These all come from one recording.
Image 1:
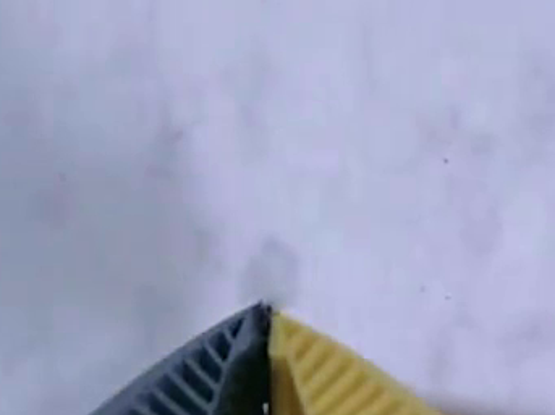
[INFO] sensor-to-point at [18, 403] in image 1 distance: 15.8 centimeters.
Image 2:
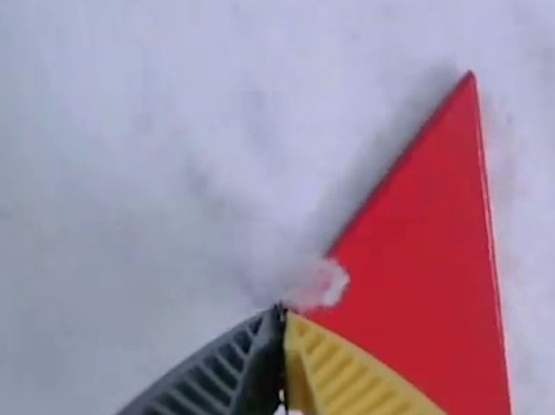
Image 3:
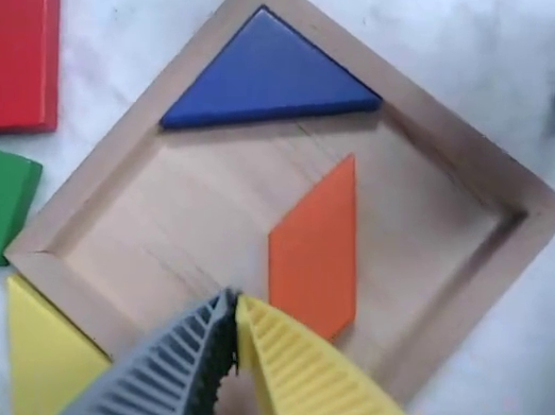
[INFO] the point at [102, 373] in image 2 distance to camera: 15.7 centimeters.
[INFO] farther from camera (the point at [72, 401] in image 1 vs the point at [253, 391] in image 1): The point at [72, 401] in image 1.
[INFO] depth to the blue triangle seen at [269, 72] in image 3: 15.1 centimeters.
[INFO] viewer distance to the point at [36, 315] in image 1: 15.6 centimeters.
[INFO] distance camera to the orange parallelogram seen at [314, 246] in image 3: 14.9 centimeters.
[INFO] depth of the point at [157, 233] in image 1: 15.2 centimeters.
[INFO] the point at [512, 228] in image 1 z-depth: 14.7 centimeters.
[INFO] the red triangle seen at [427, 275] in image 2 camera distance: 13.1 centimeters.
